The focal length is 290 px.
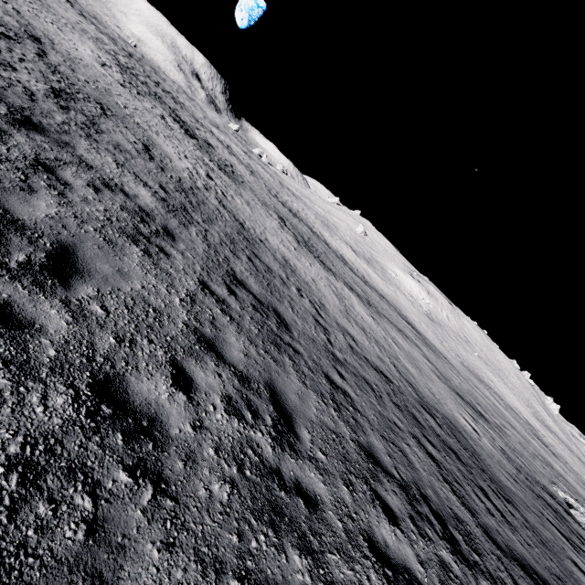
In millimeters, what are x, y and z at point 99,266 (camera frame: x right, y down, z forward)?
(-3170, -427, 4797)

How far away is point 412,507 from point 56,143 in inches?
463

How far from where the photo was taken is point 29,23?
53.2 feet

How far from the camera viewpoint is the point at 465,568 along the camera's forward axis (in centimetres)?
521

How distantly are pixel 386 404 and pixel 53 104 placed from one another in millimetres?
14852

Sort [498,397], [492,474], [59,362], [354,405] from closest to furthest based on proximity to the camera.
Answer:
[59,362] < [354,405] < [492,474] < [498,397]

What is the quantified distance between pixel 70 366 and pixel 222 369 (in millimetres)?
2212

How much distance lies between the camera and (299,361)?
24.5 ft

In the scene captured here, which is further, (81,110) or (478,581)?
(81,110)

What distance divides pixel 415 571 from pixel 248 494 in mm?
3014

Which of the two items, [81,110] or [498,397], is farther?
[498,397]

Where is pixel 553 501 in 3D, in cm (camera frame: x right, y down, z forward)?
(1559, 1247, 1747)

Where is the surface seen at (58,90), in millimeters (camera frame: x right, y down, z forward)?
(-8914, -7693, 11164)

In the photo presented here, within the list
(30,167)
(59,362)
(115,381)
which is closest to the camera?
(59,362)

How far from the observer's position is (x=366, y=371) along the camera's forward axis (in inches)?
445

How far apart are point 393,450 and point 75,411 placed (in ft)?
22.5

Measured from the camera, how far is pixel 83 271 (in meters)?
4.43

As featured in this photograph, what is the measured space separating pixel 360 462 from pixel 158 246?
21.1 ft

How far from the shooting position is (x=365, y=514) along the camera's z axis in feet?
14.8

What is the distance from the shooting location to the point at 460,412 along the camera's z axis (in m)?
18.3

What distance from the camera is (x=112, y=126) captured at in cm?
1257

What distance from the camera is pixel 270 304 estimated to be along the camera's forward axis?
9.50m

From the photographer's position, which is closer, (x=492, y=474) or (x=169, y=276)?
(x=169, y=276)
